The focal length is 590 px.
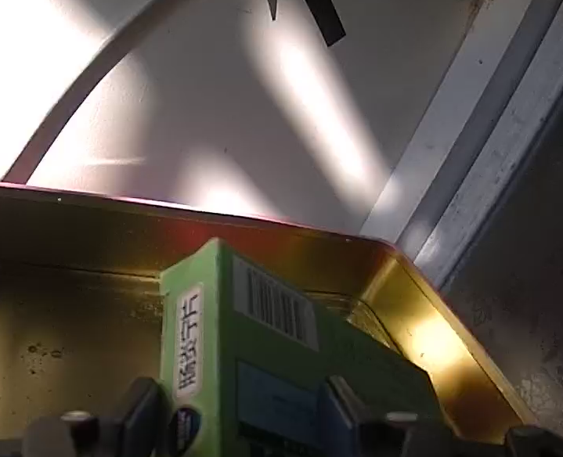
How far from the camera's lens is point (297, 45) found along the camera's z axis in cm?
40.0

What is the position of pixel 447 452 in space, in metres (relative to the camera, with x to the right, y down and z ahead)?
(0.027, 0.036, 0.087)

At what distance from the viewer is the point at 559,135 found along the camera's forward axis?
0.491 metres

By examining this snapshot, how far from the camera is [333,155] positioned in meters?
0.499

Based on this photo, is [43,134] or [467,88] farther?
[467,88]

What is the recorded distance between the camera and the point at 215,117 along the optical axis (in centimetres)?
40.0

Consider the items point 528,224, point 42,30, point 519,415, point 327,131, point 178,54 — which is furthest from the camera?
point 528,224

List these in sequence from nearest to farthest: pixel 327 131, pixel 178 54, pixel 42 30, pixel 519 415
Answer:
pixel 42 30 < pixel 519 415 < pixel 178 54 < pixel 327 131

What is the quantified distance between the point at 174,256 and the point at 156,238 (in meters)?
0.021

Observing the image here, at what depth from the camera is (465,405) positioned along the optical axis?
35.8cm

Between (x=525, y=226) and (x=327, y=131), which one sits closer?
(x=327, y=131)

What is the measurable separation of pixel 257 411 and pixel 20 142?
256 millimetres

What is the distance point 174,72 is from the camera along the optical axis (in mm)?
356

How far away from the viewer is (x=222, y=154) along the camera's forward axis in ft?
1.390

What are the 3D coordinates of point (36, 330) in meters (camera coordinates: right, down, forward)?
(-0.139, 0.057, 0.307)

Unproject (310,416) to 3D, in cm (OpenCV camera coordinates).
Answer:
(0.8, 4.9, 14.8)

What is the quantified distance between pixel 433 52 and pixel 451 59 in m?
0.032

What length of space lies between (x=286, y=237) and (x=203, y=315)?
10.15 inches

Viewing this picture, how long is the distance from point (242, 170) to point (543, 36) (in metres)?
0.309

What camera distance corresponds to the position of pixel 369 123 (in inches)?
19.66

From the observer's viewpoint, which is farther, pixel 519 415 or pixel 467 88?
pixel 467 88

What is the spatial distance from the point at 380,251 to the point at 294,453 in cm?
30.8

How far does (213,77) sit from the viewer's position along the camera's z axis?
375 millimetres
